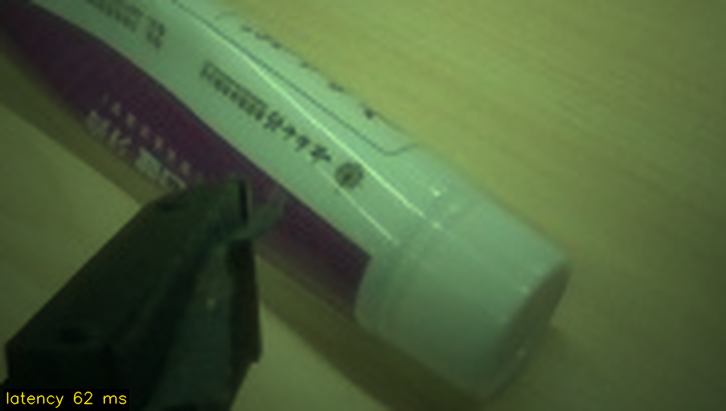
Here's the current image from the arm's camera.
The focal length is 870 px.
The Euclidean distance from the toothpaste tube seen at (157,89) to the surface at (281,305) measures 45mm.
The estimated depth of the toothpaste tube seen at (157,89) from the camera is 161mm.
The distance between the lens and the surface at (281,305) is 161mm.
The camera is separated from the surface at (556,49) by 190mm.
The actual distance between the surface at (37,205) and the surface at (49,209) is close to 3mm.
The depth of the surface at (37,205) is 180mm.
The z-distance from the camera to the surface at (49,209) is 179mm.
